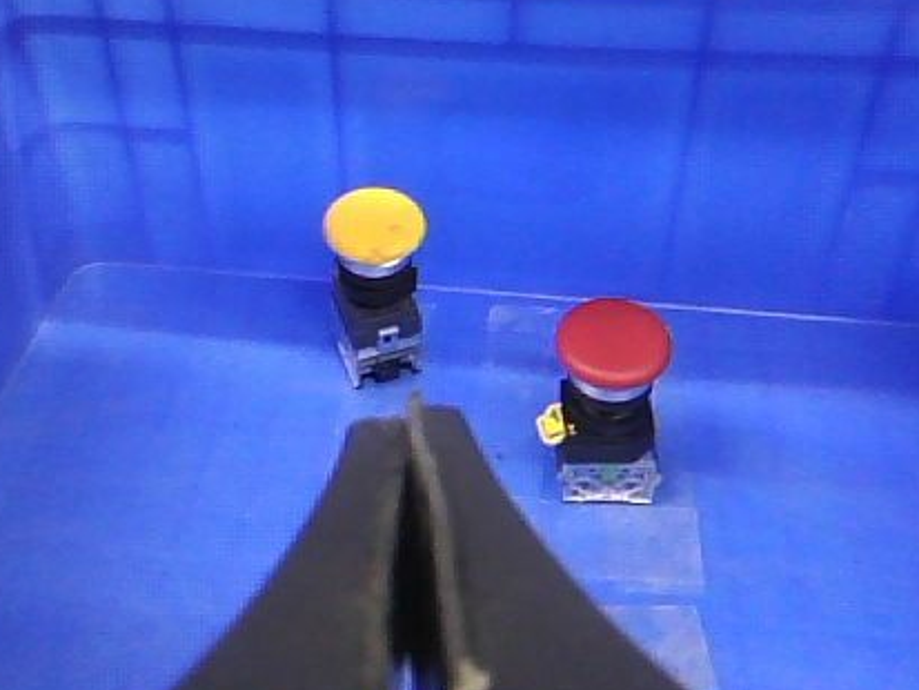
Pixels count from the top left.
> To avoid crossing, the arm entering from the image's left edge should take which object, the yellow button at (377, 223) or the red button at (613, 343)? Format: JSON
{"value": "the yellow button"}
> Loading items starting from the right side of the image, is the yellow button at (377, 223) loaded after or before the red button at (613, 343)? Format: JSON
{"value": "after"}
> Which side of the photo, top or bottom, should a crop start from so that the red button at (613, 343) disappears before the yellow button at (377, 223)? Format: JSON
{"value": "bottom"}
